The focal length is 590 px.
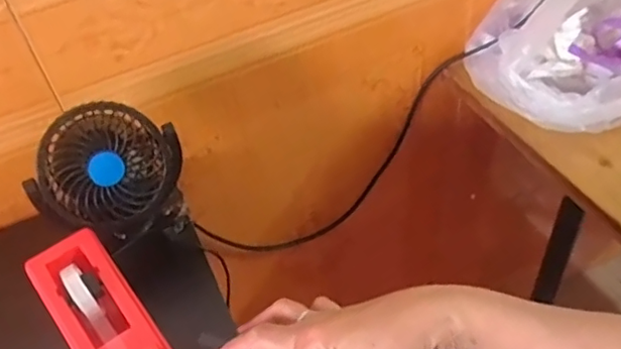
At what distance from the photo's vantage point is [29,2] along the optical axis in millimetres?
476

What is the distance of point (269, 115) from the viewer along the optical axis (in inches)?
26.80

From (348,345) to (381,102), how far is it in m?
0.400

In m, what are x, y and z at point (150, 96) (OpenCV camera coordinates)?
(-0.162, -0.078, 0.590)

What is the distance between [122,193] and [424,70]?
1.335 feet

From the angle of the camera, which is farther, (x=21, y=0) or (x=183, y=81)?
(x=183, y=81)

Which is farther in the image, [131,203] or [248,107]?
[248,107]

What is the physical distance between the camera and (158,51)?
1.856ft

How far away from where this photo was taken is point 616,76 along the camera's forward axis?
0.612 metres

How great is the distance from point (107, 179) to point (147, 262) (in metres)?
0.137

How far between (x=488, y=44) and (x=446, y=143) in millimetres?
275

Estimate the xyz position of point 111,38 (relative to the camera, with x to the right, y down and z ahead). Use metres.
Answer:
(-0.179, -0.121, 0.524)

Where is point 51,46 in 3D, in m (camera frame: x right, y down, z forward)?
(-0.226, -0.111, 0.506)

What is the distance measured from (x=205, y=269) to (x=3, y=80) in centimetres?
24.2

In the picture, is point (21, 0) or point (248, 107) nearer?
point (21, 0)

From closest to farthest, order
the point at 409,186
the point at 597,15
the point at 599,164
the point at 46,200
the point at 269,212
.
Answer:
the point at 46,200
the point at 599,164
the point at 597,15
the point at 269,212
the point at 409,186

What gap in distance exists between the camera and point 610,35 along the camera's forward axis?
664mm

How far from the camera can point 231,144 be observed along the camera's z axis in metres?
0.689

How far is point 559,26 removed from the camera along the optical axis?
0.633 meters

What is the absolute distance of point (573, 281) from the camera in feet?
4.597

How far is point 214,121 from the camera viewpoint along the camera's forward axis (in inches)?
25.91

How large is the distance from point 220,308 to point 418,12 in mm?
391

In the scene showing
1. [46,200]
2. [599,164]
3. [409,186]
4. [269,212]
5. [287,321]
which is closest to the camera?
[287,321]
